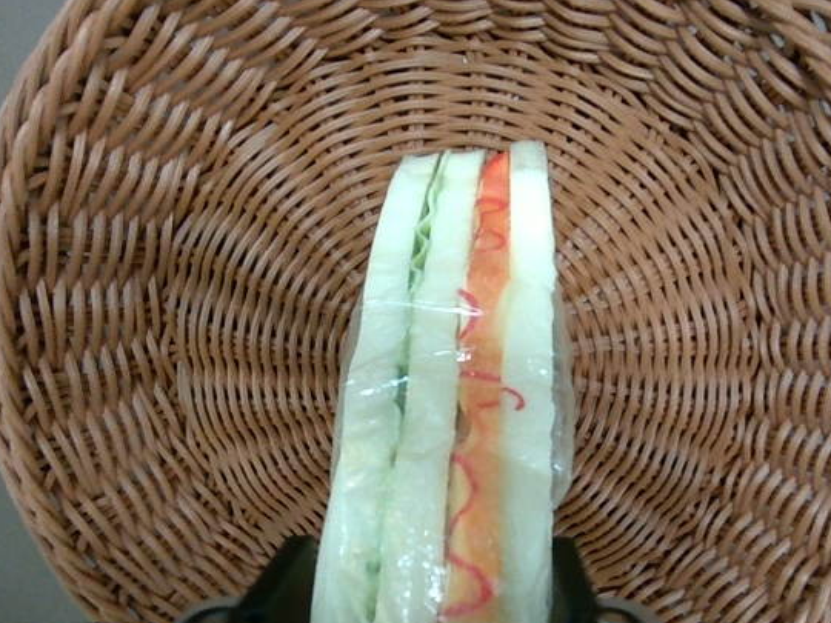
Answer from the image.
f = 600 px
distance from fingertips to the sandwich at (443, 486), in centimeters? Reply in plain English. Distance from the claw tips to the sandwich at (443, 486) is estimated at 4.6cm.
